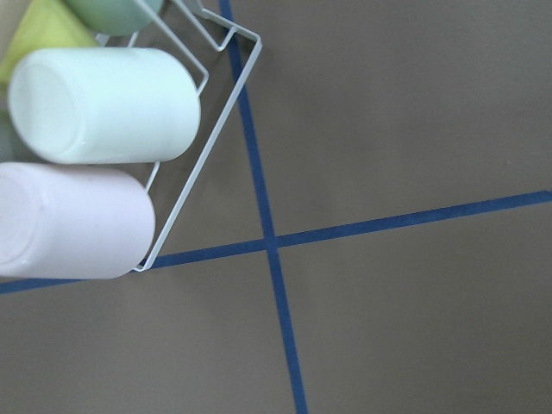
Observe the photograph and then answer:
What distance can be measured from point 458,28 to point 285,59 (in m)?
0.148

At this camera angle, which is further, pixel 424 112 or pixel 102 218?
pixel 424 112

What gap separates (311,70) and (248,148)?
0.286ft

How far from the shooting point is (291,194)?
1.137 ft

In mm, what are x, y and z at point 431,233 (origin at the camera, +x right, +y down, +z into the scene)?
(130, 20, 335)

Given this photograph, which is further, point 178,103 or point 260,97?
point 260,97

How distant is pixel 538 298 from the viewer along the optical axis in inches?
12.85

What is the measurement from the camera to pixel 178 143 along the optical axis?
25.5 centimetres

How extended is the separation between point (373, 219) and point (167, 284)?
0.187 metres

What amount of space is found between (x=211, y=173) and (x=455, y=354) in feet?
0.839

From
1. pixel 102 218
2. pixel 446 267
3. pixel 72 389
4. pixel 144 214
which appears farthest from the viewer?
pixel 72 389

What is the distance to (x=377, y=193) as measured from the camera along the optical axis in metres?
0.340

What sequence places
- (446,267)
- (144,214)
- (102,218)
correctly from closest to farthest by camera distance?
(102,218) < (144,214) < (446,267)

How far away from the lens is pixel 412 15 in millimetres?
342

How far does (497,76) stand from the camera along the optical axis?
33.5 cm

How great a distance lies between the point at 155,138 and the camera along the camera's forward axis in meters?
0.236

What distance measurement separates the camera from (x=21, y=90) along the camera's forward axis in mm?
202

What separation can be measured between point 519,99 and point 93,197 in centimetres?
33.4

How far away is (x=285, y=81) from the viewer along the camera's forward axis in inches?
13.77

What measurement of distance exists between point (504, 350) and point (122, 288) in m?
0.328

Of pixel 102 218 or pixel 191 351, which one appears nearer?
pixel 102 218

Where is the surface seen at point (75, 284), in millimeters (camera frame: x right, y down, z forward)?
(-181, 67, 360)

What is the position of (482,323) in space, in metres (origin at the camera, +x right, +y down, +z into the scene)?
(0.170, 0.094, 0.329)
